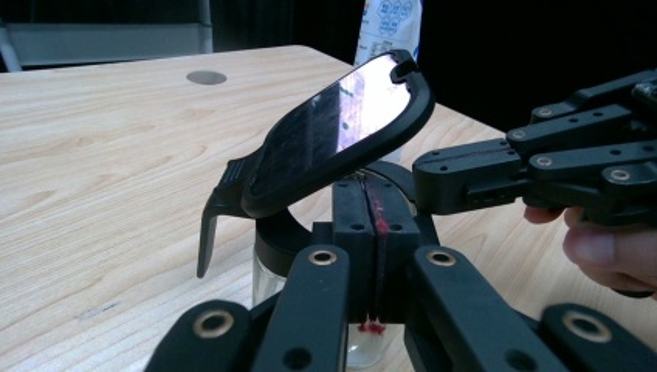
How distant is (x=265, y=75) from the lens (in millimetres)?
481

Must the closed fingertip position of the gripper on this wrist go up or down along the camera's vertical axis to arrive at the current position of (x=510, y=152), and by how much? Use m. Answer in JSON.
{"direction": "up", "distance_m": 0.021}

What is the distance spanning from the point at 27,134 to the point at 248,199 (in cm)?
28.1

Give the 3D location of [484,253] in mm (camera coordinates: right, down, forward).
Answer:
(118, 51, 255)

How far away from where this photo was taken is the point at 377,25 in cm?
26.0

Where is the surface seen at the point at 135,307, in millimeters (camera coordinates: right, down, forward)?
(-103, 65, 178)

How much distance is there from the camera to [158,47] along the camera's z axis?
1.482 metres

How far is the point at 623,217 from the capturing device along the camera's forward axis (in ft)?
0.395

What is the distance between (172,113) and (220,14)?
4.773 ft

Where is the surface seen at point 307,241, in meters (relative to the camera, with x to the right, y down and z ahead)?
(-0.007, 0.018, 0.109)

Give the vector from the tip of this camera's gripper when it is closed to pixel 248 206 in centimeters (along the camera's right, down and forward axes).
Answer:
(-3.8, 0.0, 0.7)

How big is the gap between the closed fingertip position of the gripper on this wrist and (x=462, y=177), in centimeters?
4.7

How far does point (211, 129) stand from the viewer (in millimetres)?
337

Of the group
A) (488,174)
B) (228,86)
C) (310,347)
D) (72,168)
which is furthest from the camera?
(228,86)

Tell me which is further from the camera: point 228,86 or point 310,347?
point 228,86

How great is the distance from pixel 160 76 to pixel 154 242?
285mm

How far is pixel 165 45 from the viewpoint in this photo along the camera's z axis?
1.491 m

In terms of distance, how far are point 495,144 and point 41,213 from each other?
0.889ft

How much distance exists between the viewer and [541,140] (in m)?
0.136

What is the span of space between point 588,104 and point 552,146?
0.029 m

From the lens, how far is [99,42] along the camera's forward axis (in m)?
1.350

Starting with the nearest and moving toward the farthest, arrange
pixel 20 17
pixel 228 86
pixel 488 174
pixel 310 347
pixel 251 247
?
1. pixel 310 347
2. pixel 488 174
3. pixel 251 247
4. pixel 228 86
5. pixel 20 17

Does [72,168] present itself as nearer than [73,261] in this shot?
No

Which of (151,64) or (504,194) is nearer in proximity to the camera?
(504,194)

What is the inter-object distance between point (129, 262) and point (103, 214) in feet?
0.164

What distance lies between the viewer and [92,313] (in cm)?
17.1

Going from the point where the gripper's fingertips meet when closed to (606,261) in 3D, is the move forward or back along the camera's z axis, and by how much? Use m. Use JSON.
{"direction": "forward", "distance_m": 0.020}
